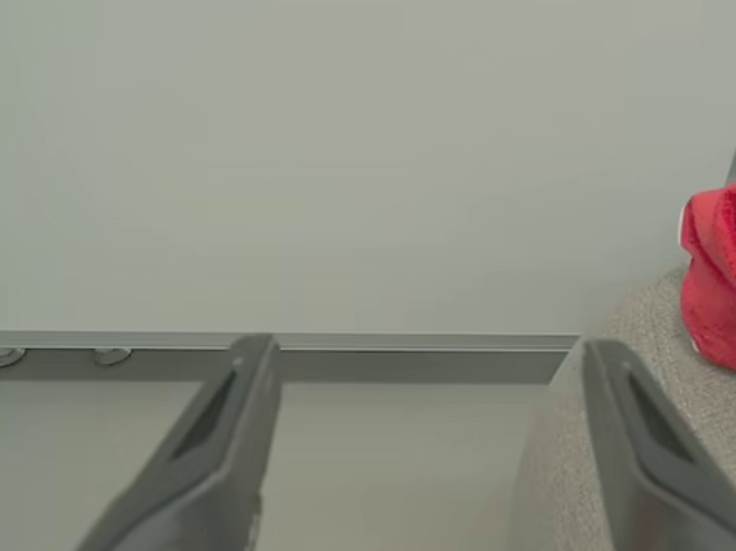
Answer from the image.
<question>Give me the depth of the surface at x=375, y=178. Answer in inches. Tell me briefly.</question>
<answer>Depth: 23.9 inches.</answer>
<question>How far away from the viewer does the surface at x=189, y=16 sit in inches? Answer in a sentence.</question>
<answer>The depth is 21.1 inches.</answer>
<question>depth from camera for the surface at x=327, y=400
Answer in inches. Tell me briefly.</question>
<answer>29.1 inches.</answer>
